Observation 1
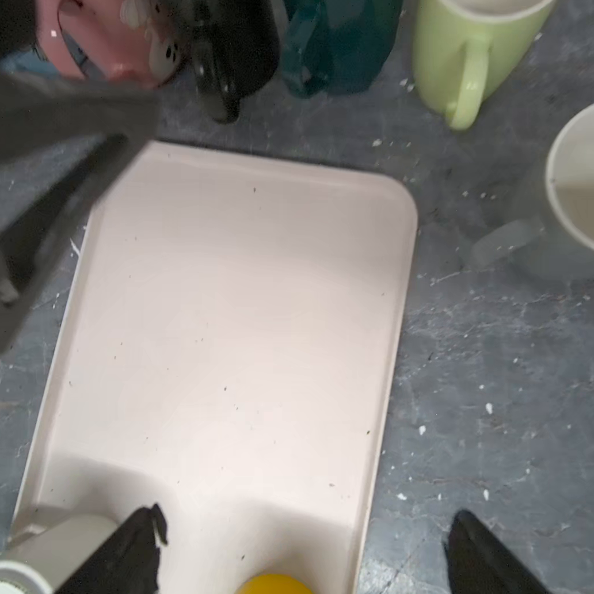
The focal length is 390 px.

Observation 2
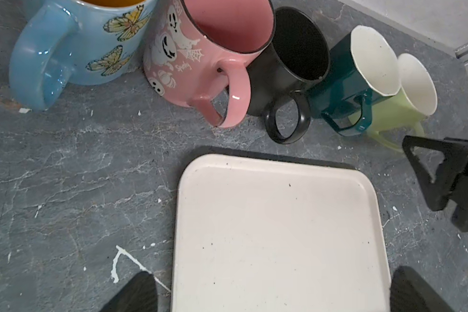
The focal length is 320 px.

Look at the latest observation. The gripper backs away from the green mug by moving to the left.
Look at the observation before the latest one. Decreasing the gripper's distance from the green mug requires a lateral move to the right.
